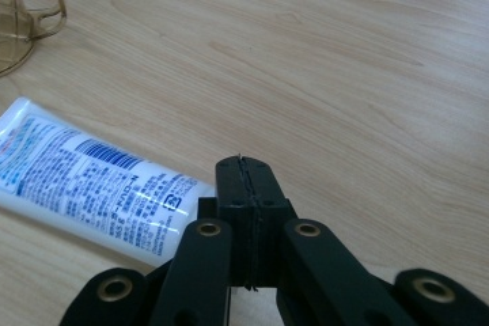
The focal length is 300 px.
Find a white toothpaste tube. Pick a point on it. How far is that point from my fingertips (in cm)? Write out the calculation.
Where the fingertips would meet: pixel (238, 180), depth ≈ 11.2 cm
White toothpaste tube: pixel (38, 169), depth ≈ 14.1 cm
Ahead = object depth - fingertip depth = 14.1 - 11.2 = 2.9 cm
Right of the fingertips ≈ -9.4 cm
Down from the fingertips ≈ -0.3 cm
Total distance = sqrt(ahead^2 + right^2 + down^2) = sqrt(2.9^2 + (-9.4)^2 + (-0.3)^2) = 9.8 cm
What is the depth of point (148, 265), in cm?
13.0
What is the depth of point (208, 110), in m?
0.18
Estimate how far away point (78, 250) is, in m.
0.14
